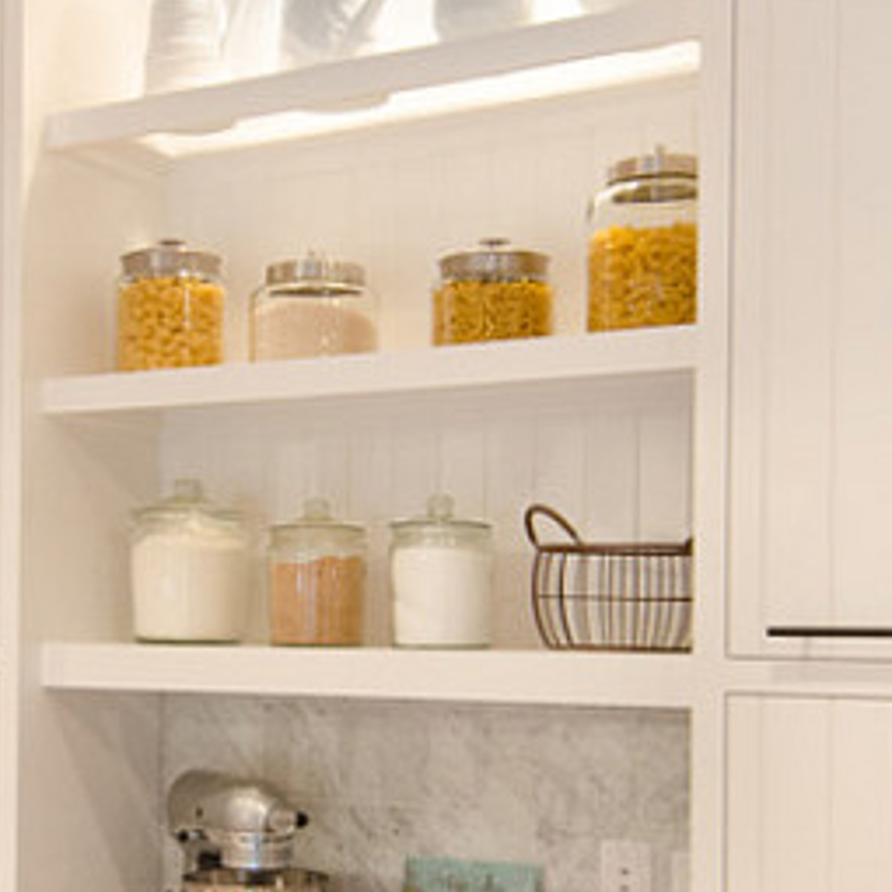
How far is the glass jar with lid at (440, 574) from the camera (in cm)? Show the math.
Edges: (440, 497), (440, 651)
True size ~ 19.8 cm
Apparent size = 651 - 497 = 154 px
Focal length ~ 1800 px
Distance from the camera = focal length * true size / apparent size = 1800 * 19.8 / 154 = 231.4 cm
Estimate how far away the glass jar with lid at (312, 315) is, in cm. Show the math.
Edges: (248, 322), (376, 323)
True size ~ 17.4 cm
Apparent size = sqrt((376 - 248)**2 + (323 - 322)**2) = 128 px
Distance from the camera = focal length * true size / apparent size = 1800 * 17.4 / 128 = 244.7 cm
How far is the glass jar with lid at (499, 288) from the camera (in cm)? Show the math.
Edges: (431, 297), (553, 297)
True size ~ 15.6 cm
Apparent size = 553 - 431 = 122 px
Distance from the camera = focal length * true size / apparent size = 1800 * 15.6 / 122 = 230.2 cm
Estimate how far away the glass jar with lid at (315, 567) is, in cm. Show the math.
Edges: (315, 501), (315, 649)
True size ~ 20.2 cm
Apparent size = 649 - 501 = 148 px
Distance from the camera = focal length * true size / apparent size = 1800 * 20.2 / 148 = 245.7 cm
